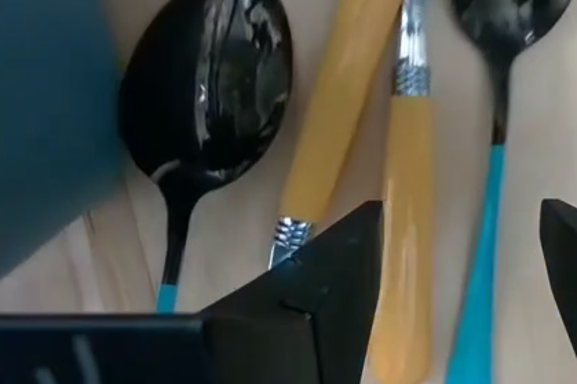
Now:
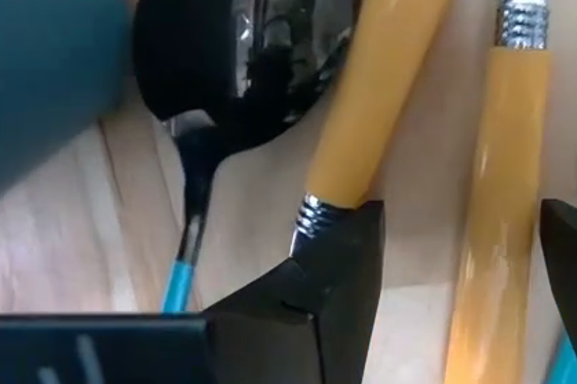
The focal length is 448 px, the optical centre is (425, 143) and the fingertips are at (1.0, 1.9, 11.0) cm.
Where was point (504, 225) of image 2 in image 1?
[412, 227]
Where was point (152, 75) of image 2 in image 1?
[136, 135]
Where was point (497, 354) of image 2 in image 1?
[416, 325]
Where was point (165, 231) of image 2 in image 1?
[137, 272]
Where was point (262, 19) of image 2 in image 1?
[215, 87]
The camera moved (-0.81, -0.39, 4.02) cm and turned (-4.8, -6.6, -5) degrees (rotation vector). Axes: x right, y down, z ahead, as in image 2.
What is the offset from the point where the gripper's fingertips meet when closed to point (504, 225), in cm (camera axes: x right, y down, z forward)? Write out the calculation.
Match in image 1: (412, 227)
Lens distortion: small
Corrected for the turn = (412, 227) rotated by (4.8, 6.6, 5) degrees = (458, 190)
Shift in x = 458 − 504 = -46 px
Pixels from centre = 458 − 425 = 33 px
Depth = (focal length × move right − pixels from centre × move ahead) / shift = (448 × (-0.81) − 33 × 4.02) / (-46) = (-362.88 − 132.66) / (-46) = -495.54 / (-46) = 10.8 cm
Right of the camera = (x − centre x) × depth / focal length = (504 − 425) × 10.8 / 448 = 1.9 cm
Down from the camera = (y − centre y) × depth / focal length = (225 − 143) × 10.8 / 448 = 2.0 cm
From the fingertips = (right, down, depth) − fingertips = (1.9, 2.0, 10.8) − (1.0, 1.9, 11.0) = (0.9, 0.1, -0.2) cm
Is that point where the fingertips would close? yes
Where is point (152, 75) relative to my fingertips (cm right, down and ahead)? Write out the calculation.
Match in image 1: (136, 135)
Lens distortion: small
Corrected for the turn = (136, 135) rotated by (4.8, 6.6, 5) degrees = (206, 77)
Shift in x = 206 − 152 = 54 px
Pixels from centre = 206 − 425 = -219 px
Depth = (focal length × move right − pixels from centre × move ahead) / shift = (448 × (-0.81) − (-219) × 4.02) / 54 = (-362.88 − (-880.38)) / 54 = 517.5 / 54 = 9.6 cm
Right of the camera = (x − centre x) × depth / focal length = (152 − 425) × 9.6 / 448 = -5.8 cm
Down from the camera = (y − centre y) × depth / focal length = (75 − 143) × 9.6 / 448 = -1.5 cm
From the fingertips = (right, down, depth) − fingertips = (-5.8, -1.5, 9.6) − (1.0, 1.9, 11.0) = (-6.8, -3.4, -1.4) cm
Is that point where the fingertips would close? no
